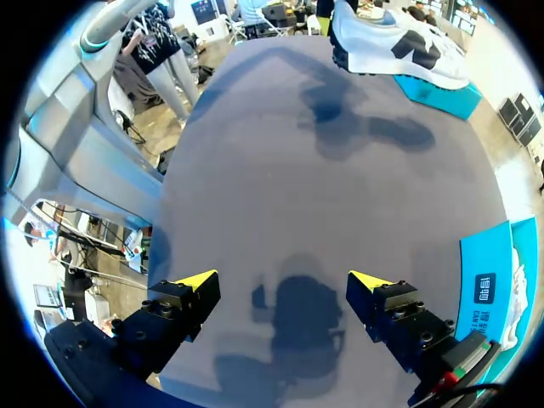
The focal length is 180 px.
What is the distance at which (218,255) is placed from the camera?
0.276 meters

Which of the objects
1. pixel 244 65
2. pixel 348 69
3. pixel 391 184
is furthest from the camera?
pixel 244 65

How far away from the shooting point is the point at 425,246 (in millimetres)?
240

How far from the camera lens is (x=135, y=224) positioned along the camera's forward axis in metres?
0.591

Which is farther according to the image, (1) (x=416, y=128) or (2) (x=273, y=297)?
(1) (x=416, y=128)

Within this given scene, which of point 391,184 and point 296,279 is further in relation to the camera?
point 391,184

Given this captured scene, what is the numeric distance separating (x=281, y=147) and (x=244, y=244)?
19.3cm

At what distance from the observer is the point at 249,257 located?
0.270 meters

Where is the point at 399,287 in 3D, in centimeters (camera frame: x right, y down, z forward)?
(6.1, 4.2, 7.4)

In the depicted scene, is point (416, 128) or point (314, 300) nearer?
point (314, 300)

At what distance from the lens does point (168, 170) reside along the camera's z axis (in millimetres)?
349

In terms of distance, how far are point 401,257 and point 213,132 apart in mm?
461

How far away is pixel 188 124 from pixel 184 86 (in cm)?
138.0

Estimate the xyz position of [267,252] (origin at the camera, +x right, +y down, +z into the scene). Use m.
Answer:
(-0.026, 0.068, 0.270)

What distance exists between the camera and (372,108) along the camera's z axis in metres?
0.349

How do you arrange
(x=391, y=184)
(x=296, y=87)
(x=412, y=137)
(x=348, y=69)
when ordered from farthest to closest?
(x=296, y=87), (x=412, y=137), (x=391, y=184), (x=348, y=69)

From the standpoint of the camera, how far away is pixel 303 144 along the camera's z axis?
1.077 feet

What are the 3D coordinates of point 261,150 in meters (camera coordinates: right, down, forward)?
(-0.044, -0.115, 0.334)

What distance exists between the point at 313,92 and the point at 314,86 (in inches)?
1.23

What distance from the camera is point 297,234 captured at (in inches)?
10.80

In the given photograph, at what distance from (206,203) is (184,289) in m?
0.261

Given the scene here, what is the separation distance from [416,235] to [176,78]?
6.195 ft

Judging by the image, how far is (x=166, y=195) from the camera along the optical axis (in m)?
0.328
